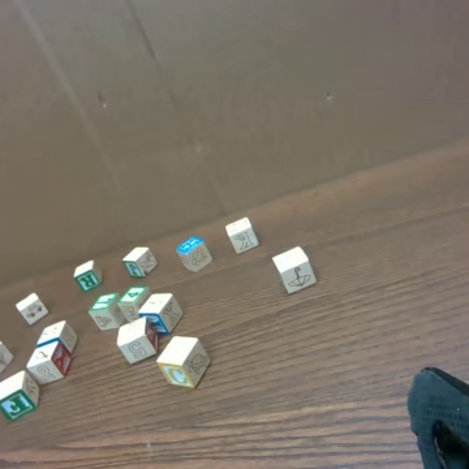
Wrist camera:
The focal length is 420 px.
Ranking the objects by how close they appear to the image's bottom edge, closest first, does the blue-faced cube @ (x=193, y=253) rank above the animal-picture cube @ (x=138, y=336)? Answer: no
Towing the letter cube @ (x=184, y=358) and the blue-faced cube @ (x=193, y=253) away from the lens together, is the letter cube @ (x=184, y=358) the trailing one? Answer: yes
